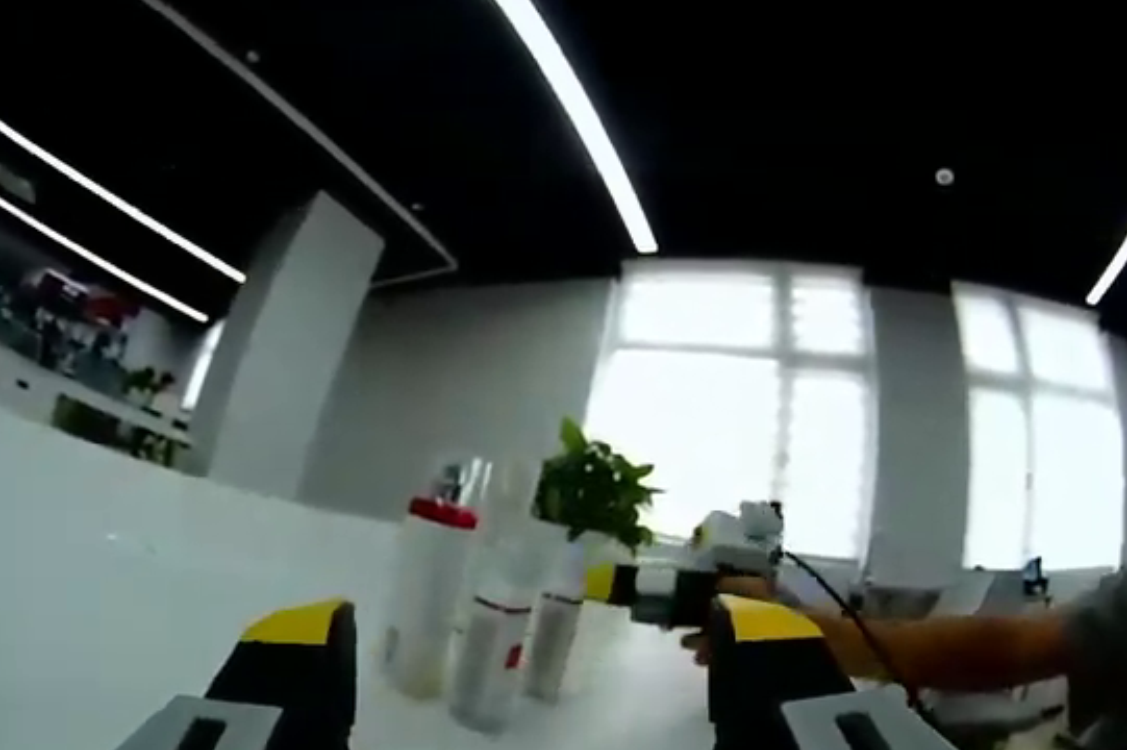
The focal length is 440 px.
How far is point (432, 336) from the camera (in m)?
3.54
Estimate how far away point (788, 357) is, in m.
2.23
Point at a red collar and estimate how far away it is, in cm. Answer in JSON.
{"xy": [442, 513], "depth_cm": 26.4}
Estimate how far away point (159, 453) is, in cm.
212.2
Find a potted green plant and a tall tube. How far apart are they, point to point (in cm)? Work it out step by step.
Potted green plant: pixel (594, 490), depth ≈ 97.1 cm
Tall tube: pixel (557, 632), depth ≈ 28.1 cm
Offset in the image plane ≈ 14.3 cm
Depth offset = 97.1 - 28.1 = 69.0 cm
Straight-line distance = √(offset in the image plane² + depth offset²) = √(14.3² + 69.0²) = 70.5 cm
